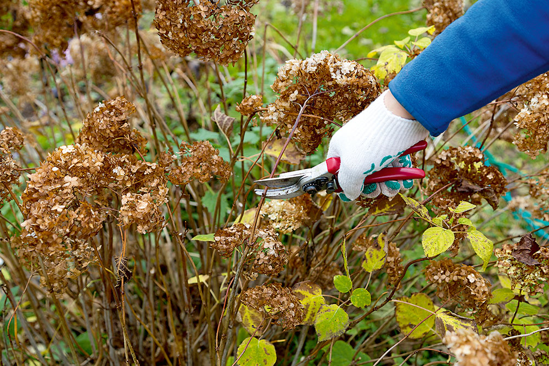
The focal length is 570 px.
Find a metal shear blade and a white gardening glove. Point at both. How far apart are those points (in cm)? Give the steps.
Metal shear blade: at (284, 179), depth ≈ 71.5 cm
White gardening glove: at (374, 150), depth ≈ 69.3 cm
Offset across the image ≈ 11.3 cm
Depth offset = 71.5 - 69.3 = 2.2 cm
Distance = √(offset across the image² + depth offset²) = √(11.3² + 2.2²) = 11.5 cm
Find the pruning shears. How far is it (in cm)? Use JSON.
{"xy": [330, 178], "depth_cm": 72.1}
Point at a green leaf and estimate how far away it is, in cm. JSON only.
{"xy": [415, 315], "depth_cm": 75.0}
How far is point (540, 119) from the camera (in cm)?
69.8
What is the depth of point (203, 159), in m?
0.71
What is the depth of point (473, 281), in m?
0.68
